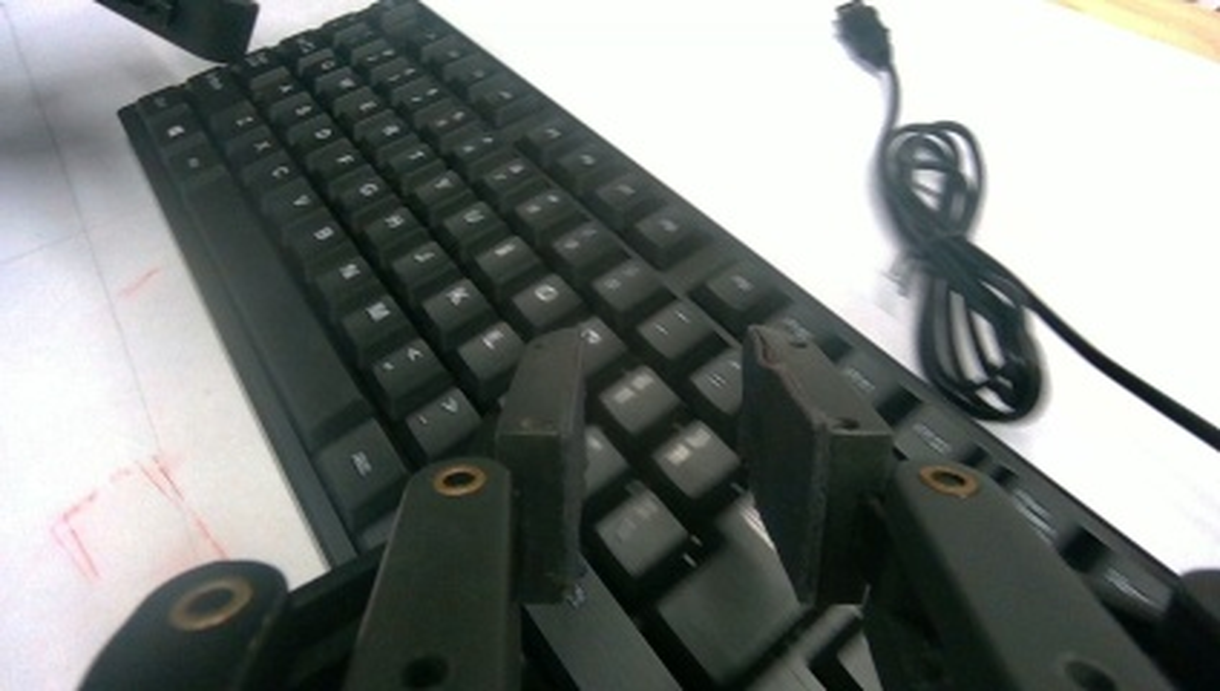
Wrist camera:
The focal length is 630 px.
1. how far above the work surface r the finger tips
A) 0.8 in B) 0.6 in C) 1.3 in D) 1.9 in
D
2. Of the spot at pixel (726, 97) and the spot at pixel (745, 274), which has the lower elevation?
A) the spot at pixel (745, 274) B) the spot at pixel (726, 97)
B
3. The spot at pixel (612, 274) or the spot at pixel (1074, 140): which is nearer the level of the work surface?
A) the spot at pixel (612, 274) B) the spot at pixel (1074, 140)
B
